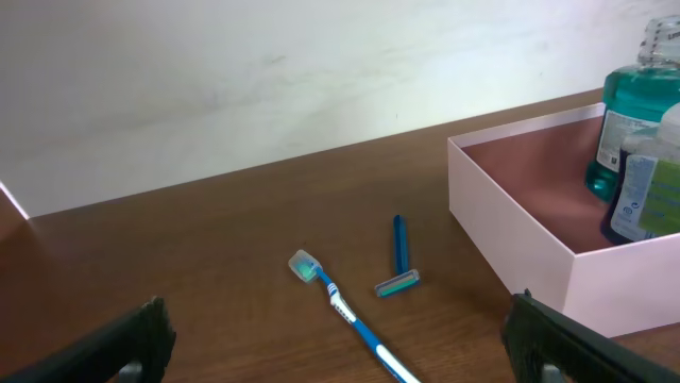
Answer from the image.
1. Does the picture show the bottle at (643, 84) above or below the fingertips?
above
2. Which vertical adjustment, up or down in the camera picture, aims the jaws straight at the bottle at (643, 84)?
up
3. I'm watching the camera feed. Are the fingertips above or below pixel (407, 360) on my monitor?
above
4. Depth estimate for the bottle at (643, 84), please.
29.1 centimeters
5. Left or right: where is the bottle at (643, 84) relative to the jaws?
right
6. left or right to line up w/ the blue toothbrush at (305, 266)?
left
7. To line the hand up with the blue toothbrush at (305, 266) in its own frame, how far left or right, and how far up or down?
3.6 centimeters to the left and 15.2 centimeters down
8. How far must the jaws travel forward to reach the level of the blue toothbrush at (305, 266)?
21.4 centimeters
